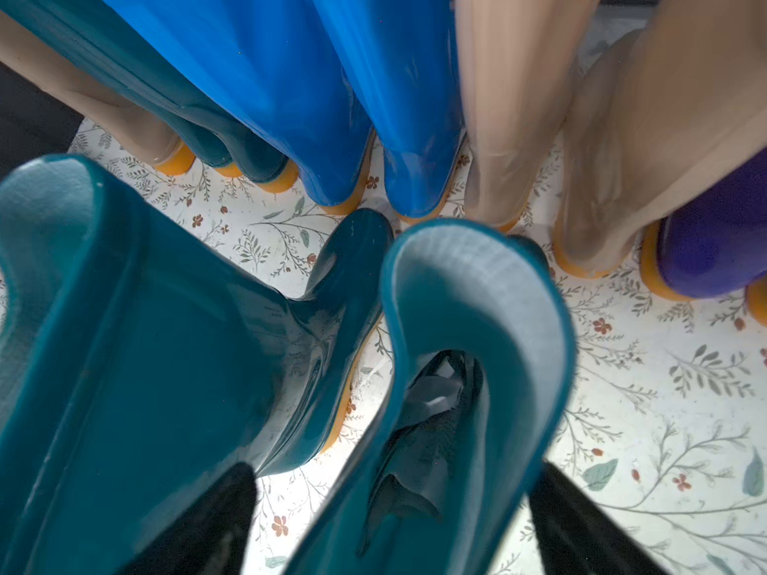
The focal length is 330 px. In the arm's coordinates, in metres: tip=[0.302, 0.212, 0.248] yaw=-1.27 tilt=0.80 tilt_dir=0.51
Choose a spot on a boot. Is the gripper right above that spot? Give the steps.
Boot: pixel (92, 432)
Spot straight below the gripper: (449, 430)
Error right in the picture: about -0.096 m
Error up in the picture: about 0.010 m
Picture right, in the arm's axes = (cos(yaw), sin(yaw)) = (cos(-1.27), sin(-1.27)) = (0.296, -0.955)
Picture up, in the arm's axes = (-sin(yaw), cos(yaw)) = (0.955, 0.296)
Move = error right * picture right + error up * picture up = -0.096 * (0.296, -0.955) + 0.010 * (0.955, 0.296) = (-0.019, 0.095) m
New position = tip + move = (0.302, 0.212) + (-0.019, 0.095) = (0.283, 0.307) m
Distance to move = sqrt((-0.019)^2 + 0.095^2) = 0.097 m
Lined up (within 0.02 m)? 0.097 >= 0.02, so no
